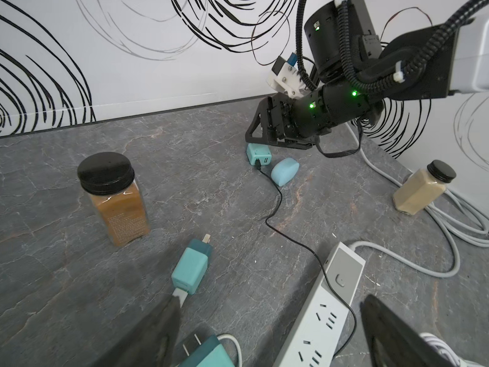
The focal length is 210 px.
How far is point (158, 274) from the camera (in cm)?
24.9
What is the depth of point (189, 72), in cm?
45.8
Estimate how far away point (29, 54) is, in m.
0.306
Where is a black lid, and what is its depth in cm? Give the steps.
Position in the image: (105, 171)
Opposite edges: (98, 153), (113, 193)
Apparent size = sqrt((113 - 98)^2 + (193 - 153)^2) = 43 px
Actual size: about 4.2 cm
Depth = focal length * actual size / apparent size = 210 * 4.2 / 43 = 20.5 cm
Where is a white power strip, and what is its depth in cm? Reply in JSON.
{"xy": [309, 348], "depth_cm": 21.4}
